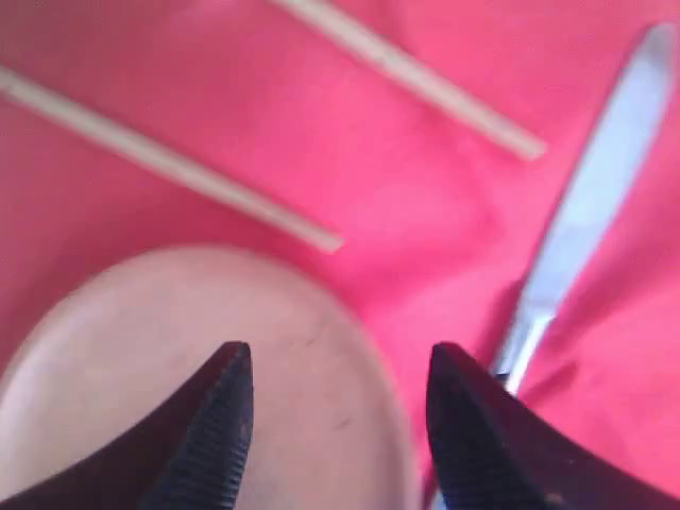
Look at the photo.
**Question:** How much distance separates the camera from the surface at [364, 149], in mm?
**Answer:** I'd estimate 190 mm.

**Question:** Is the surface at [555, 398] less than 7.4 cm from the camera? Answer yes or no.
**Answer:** No.

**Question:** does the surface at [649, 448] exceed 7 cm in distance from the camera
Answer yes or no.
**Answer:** Yes.

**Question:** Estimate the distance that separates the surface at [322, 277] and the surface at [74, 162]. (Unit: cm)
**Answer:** Somewhere around 10.7 cm.

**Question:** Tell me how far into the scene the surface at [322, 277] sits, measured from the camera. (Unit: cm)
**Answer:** Approximately 18.7 cm.

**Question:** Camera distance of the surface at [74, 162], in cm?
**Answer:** 20.4 cm.

